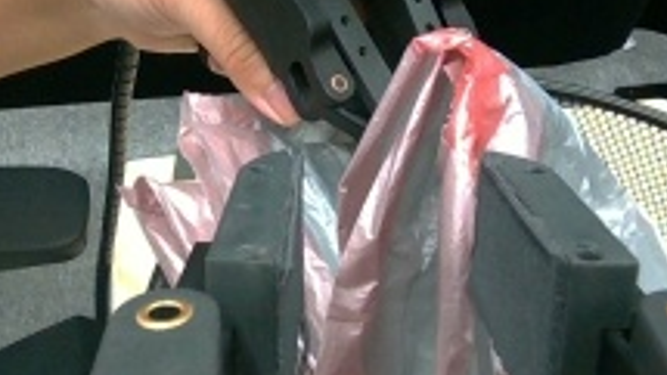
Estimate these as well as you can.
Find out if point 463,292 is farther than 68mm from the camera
yes
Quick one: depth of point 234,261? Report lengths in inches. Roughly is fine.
3in
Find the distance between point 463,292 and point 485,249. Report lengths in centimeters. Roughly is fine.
1cm
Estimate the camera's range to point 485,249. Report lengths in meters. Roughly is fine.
0.09m
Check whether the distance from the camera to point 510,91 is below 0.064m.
no
